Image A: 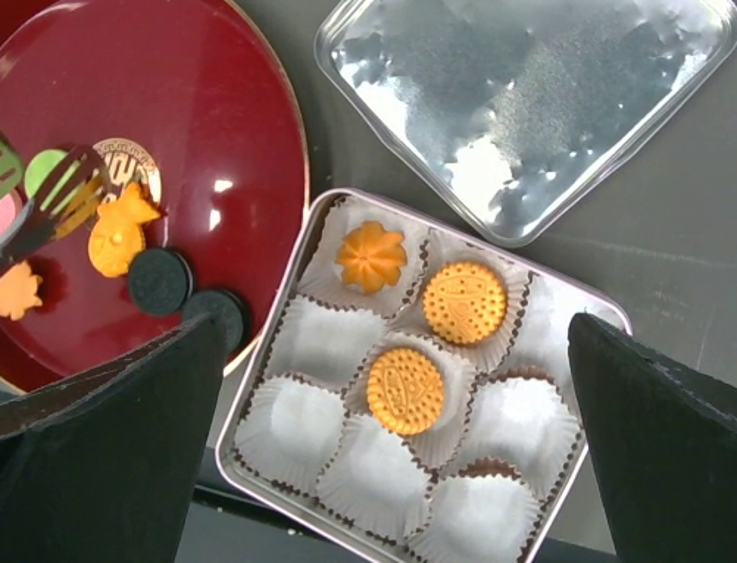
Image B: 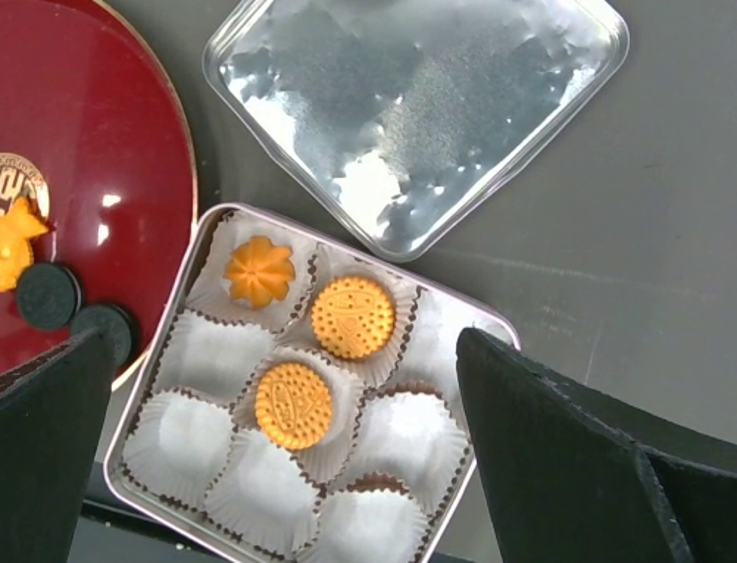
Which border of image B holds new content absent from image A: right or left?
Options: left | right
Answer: right
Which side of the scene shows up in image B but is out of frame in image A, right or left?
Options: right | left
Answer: right
